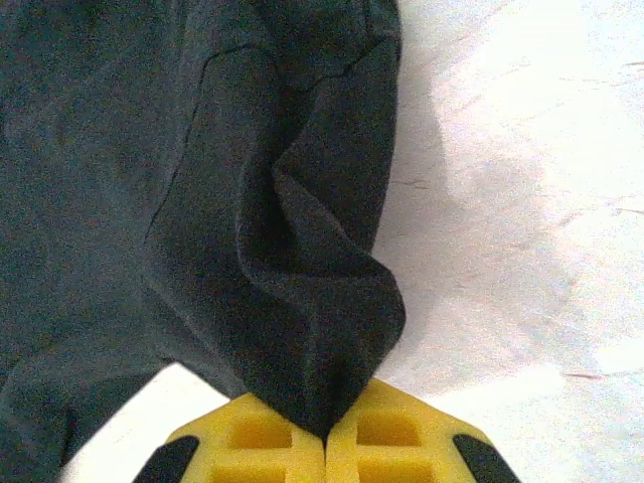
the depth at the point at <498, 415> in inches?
7.3 in
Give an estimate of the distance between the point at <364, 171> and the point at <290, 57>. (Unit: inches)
2.7 in
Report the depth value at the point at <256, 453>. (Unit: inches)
2.4 in
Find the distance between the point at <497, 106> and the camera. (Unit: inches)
6.6 in
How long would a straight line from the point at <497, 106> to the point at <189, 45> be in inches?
6.2 in
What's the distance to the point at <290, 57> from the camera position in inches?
7.5 in
